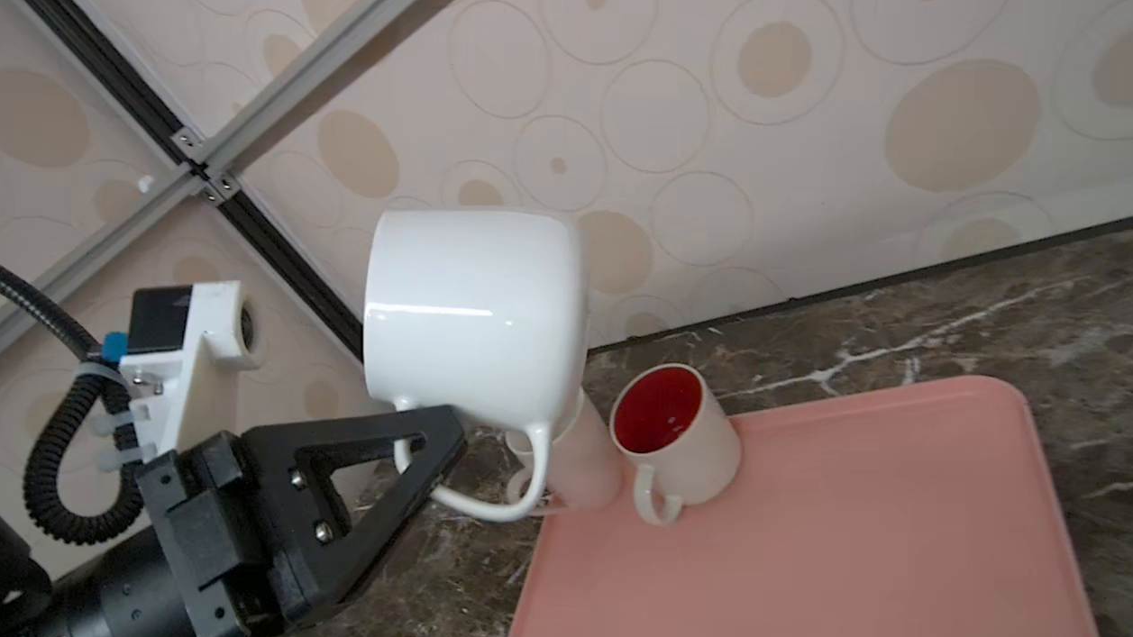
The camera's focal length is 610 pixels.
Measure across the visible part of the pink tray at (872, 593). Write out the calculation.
Actual span ≈ 38.8 cm
Opposite edges: (543, 526), (1091, 619)
Apparent span = sqrt((1091 - 543)^2 + (619 - 526)^2) = 556 px
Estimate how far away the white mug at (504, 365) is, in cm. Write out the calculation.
Actual span ≈ 8.5 cm
Opposite edges: (364, 362), (581, 367)
Apparent span = sqrt((581 - 364)^2 + (367 - 362)^2) = 217 px
Depth = focal length * actual span / apparent span = 610 * 8.5 / 217 = 23.9 cm
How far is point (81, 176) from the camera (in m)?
0.693
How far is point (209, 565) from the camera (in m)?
0.190
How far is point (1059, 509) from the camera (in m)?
0.346
